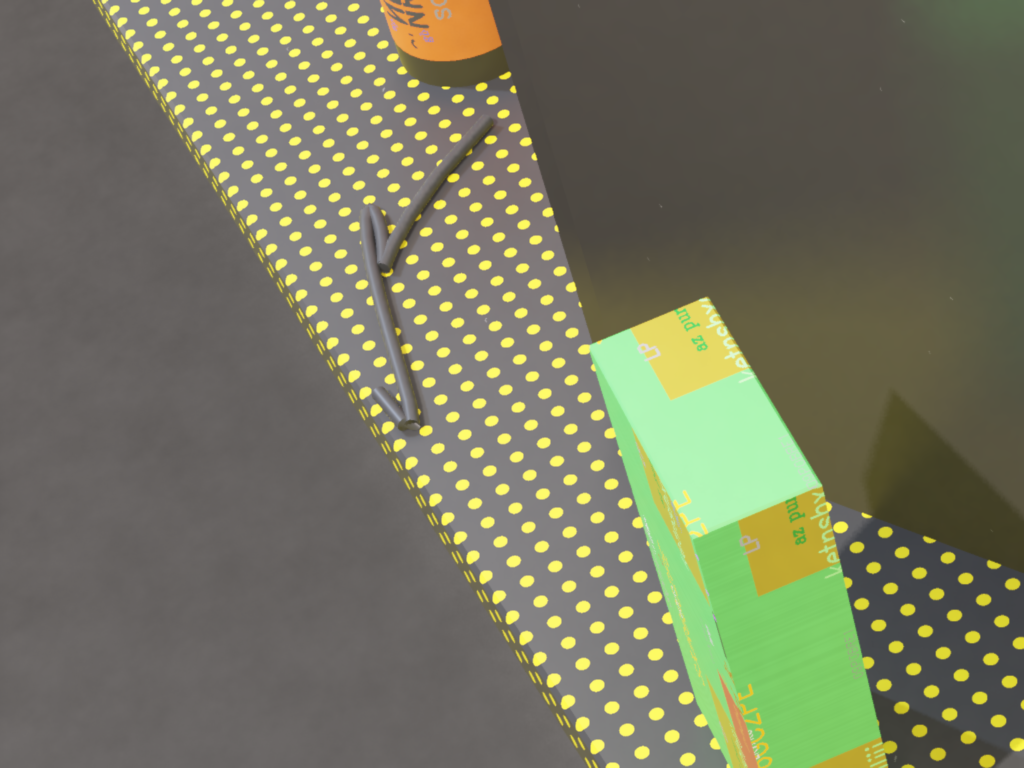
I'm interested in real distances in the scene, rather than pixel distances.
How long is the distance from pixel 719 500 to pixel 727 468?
1.2 cm

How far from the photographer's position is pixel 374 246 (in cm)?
115.1

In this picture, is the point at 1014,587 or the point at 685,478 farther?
the point at 1014,587

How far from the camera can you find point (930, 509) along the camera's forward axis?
968 mm

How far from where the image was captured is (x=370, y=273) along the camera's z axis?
1138mm

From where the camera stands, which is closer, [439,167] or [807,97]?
[807,97]

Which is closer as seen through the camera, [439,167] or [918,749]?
[918,749]

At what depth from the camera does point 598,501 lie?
103.0 cm

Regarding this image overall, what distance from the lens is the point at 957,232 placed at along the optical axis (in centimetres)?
85.2

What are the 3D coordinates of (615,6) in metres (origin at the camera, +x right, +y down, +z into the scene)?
(0.032, -0.118, 0.877)

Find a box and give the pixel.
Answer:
[739,547]

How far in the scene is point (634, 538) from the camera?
3.324 feet

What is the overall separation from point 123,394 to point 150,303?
0.359 feet

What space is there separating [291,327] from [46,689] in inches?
15.76

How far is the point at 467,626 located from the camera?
2.113 m

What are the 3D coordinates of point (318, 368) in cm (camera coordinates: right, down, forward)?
(-16.2, -1.3, 235.0)

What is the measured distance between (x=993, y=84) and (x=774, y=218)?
0.409ft

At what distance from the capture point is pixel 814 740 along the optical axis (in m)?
0.844
